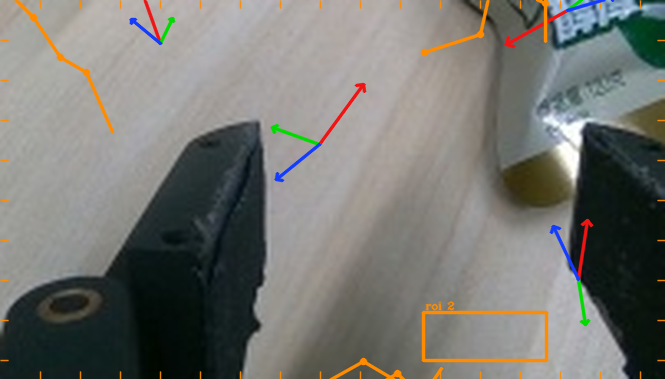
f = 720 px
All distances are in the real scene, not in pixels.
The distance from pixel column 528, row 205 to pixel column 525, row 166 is 0.008 m.
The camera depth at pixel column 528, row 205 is 0.145 m.
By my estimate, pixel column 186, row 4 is 0.161 m from the camera.
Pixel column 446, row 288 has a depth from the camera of 0.144 m.
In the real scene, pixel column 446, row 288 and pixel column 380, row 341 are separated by 0.017 m, point to point.
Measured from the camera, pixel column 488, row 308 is 0.143 m away.
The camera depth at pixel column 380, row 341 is 0.139 m.
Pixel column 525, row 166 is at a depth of 0.143 m.
